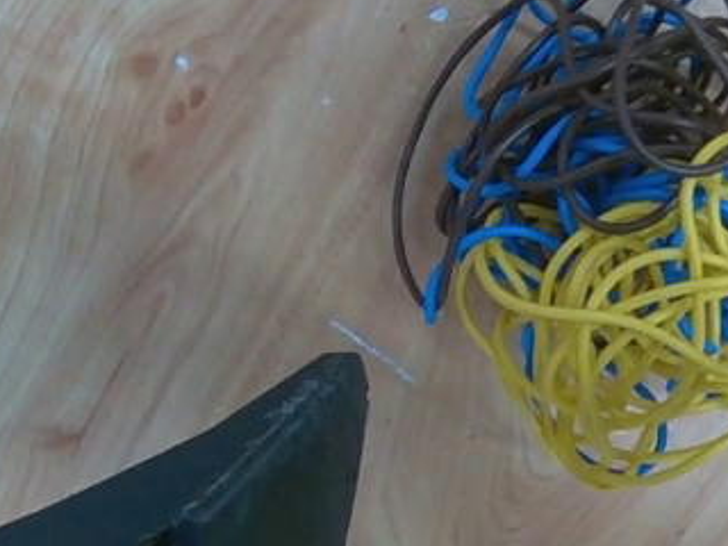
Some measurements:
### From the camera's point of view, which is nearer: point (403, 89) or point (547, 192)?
Point (547, 192) is in front.

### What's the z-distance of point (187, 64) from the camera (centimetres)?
I'd estimate 20 centimetres.

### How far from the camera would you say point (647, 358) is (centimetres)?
That's 15 centimetres.

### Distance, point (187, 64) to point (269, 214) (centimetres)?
Best guess: 3 centimetres.

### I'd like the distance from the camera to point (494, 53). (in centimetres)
Point (494, 53) sits about 20 centimetres away.

